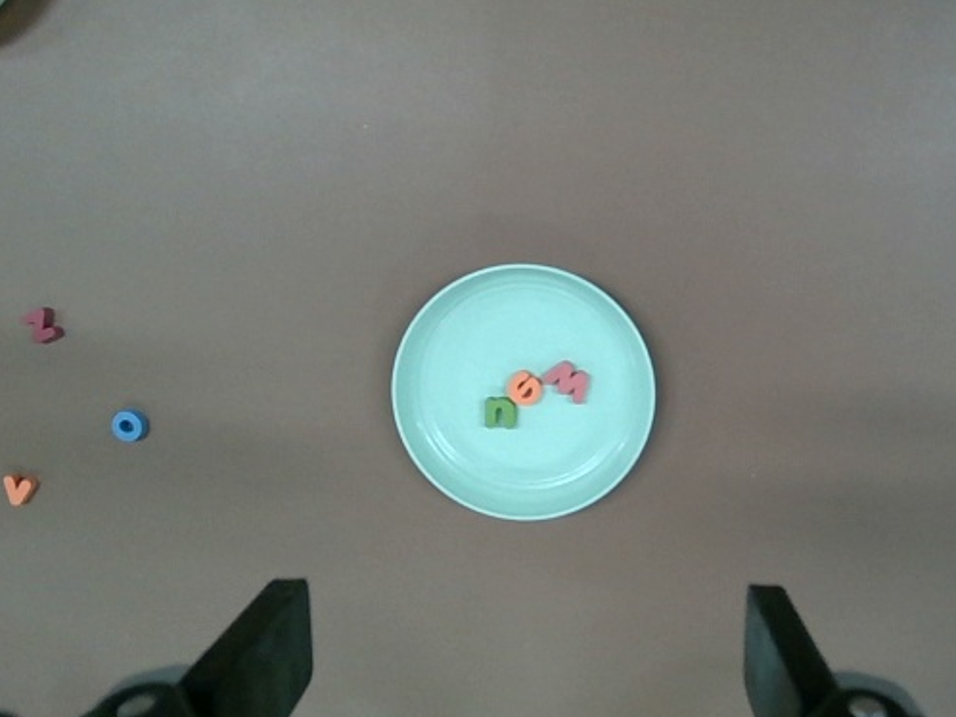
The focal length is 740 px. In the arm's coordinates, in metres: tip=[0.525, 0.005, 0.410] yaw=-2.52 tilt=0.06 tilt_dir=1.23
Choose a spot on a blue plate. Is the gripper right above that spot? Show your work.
Blue plate: pixel (508, 319)
Spot straight below the gripper: (589, 329)
Offset right in the image ≈ -0.061 m
Offset up in the image ≈ 0.009 m
Image right, in the arm's axes = (cos(yaw), sin(yaw)) = (cos(-2.52), sin(-2.52)) = (-0.813, -0.582)
Image up, in the arm's axes = (-sin(yaw), cos(yaw)) = (0.582, -0.813)
Move = offset right × image right + offset up × image up = -0.061 × (-0.813, -0.582) + 0.009 × (0.582, -0.813) = (0.055, 0.028) m
Target = tip + move = (0.525, 0.005) + (0.055, 0.028) = (0.580, 0.033) m
Distance to move = √(0.055² + 0.028²) = 0.062 m
Lined up (within 0.02 m)? 0.062 ≥ 0.02, so no
